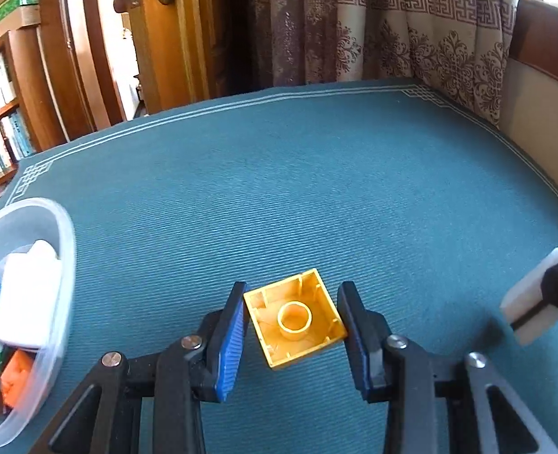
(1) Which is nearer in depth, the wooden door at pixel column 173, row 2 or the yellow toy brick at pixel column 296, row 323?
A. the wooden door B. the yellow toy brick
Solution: B. the yellow toy brick
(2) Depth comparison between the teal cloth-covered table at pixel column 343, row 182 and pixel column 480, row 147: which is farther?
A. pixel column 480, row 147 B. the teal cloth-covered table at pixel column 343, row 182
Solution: A. pixel column 480, row 147
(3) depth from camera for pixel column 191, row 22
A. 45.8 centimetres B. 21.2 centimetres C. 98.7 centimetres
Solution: A. 45.8 centimetres
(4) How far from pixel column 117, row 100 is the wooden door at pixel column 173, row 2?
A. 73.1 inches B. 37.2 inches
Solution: A. 73.1 inches
